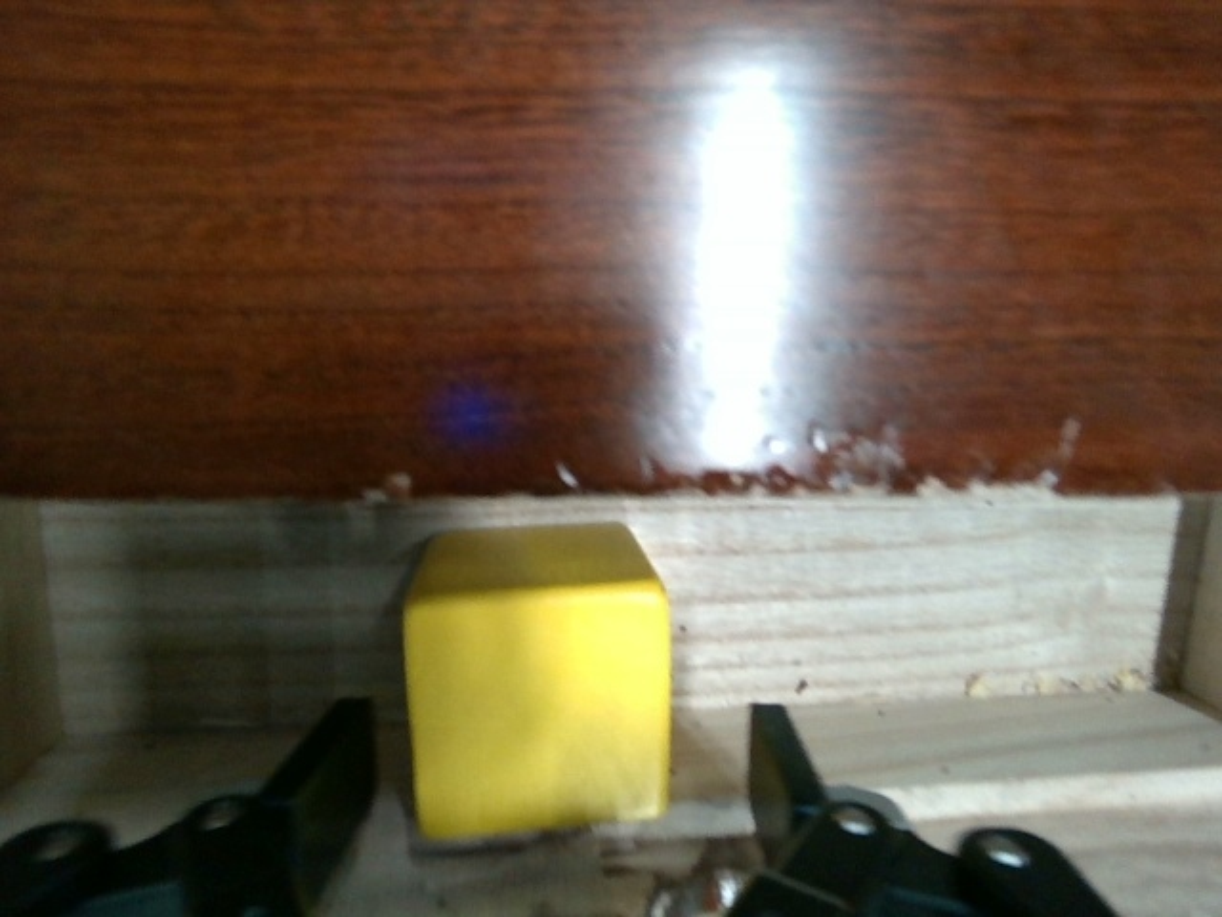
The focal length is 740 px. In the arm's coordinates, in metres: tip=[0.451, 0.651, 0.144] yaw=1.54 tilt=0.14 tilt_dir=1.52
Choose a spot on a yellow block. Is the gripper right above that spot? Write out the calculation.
Yellow block: pixel (539, 677)
Going straight down, the gripper lands at: (567, 730)
Gap right in the image: about -0.007 m
Gap up in the image: about 0.025 m
Image right, in the arm's axes = (cos(yaw), sin(yaw)) = (cos(1.54), sin(1.54)) = (0.031, 1.000)
Image up, in the arm's axes = (-sin(yaw), cos(yaw)) = (-1.000, 0.031)
Move = gap right * image right + gap up * image up = -0.007 * (0.031, 1.000) + 0.025 * (-1.000, 0.031) = (-0.025, -0.006) m
Goal = tip + move = (0.451, 0.651) + (-0.025, -0.006) = (0.426, 0.645) m
Distance to move = sqrt((-0.025)^2 + (-0.006)^2) = 0.026 m
Lined up (within 0.02 m)? 0.026 >= 0.02, so no
